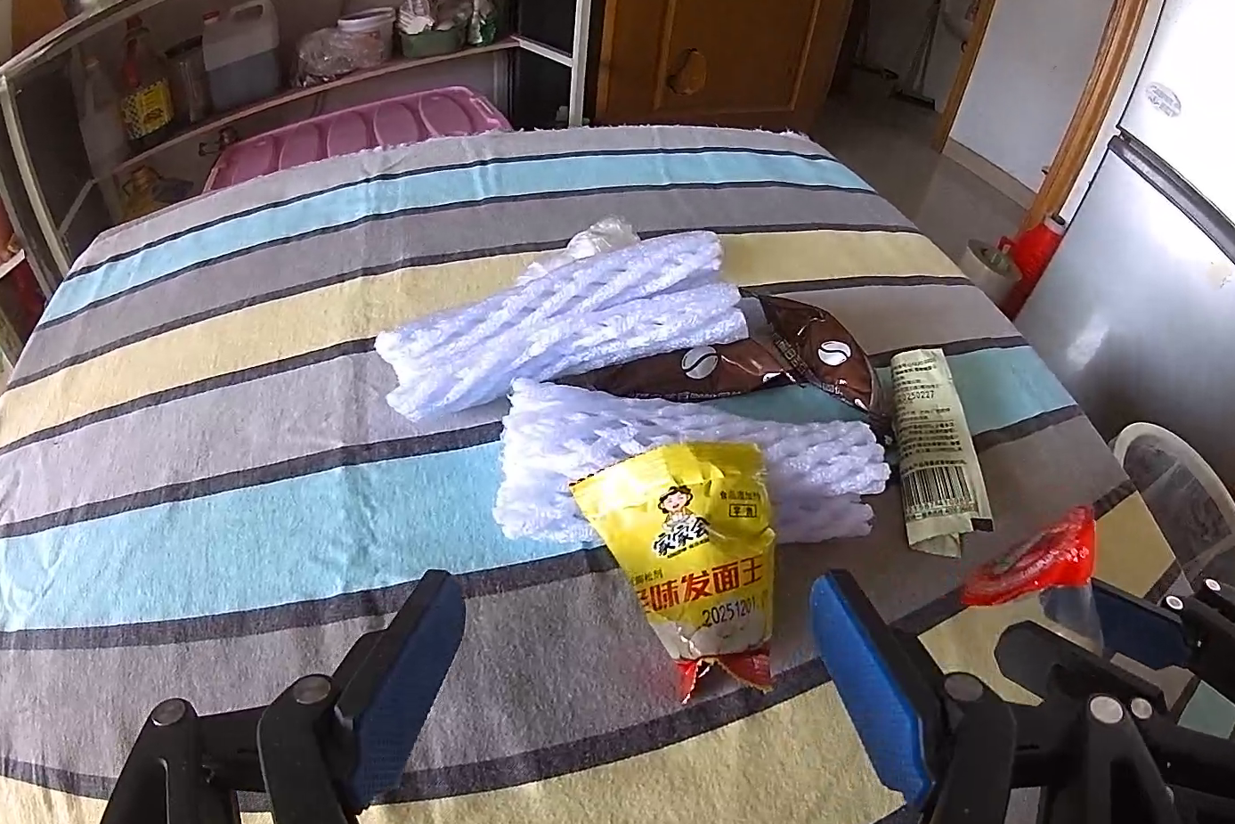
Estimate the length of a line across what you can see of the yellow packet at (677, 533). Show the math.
Real size ≈ 5.5 cm
Edges: (662, 446), (702, 670)
Size in pixels = √((702 − 662)² + (670 − 446)²) = 228 px
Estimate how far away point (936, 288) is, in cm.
26.8
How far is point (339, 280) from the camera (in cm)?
21.6
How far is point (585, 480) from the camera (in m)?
0.14
